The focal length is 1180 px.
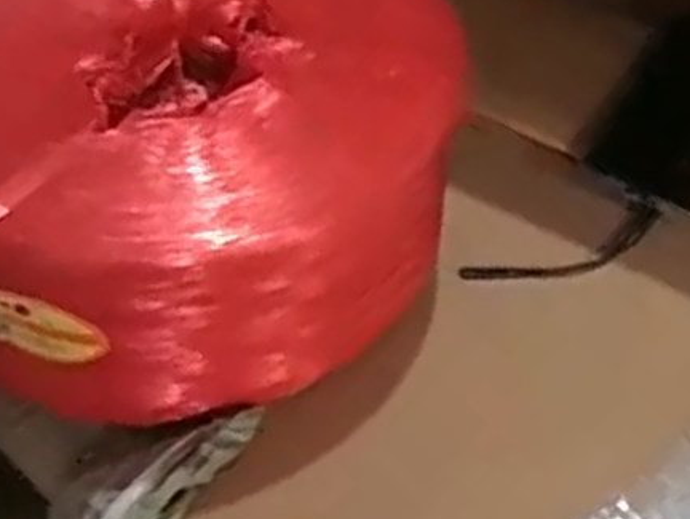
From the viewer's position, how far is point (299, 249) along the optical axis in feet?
1.695

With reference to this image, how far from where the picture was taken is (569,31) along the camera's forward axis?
2.903 ft

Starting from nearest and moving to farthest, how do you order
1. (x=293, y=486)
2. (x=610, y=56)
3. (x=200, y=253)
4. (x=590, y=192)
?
(x=200, y=253) < (x=293, y=486) < (x=590, y=192) < (x=610, y=56)

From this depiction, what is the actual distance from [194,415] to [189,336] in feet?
0.164

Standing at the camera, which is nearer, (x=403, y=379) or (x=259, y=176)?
(x=259, y=176)

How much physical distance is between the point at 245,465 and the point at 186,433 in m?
0.035

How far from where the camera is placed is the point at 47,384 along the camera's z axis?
574mm

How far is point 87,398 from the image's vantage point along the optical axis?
578 millimetres

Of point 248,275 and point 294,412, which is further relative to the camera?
point 294,412

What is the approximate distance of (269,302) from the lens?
54.6 centimetres

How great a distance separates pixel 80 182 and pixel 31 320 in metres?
0.066

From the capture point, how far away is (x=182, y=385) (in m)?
0.576

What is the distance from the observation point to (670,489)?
0.584 meters

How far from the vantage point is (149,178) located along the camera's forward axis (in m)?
0.540

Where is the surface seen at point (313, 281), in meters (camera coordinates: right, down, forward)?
(-0.015, 0.010, 0.550)

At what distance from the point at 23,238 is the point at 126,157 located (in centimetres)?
6.2

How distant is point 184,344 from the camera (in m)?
0.554

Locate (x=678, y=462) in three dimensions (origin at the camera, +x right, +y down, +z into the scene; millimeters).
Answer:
(166, 101, 596)

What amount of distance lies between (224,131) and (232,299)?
8.5 centimetres

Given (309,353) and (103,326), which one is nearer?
(103,326)

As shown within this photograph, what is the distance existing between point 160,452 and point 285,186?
0.139 m

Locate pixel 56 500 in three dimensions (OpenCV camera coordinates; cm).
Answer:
(-13.9, 11.6, 56.4)

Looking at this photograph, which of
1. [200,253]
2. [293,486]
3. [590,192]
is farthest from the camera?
[590,192]
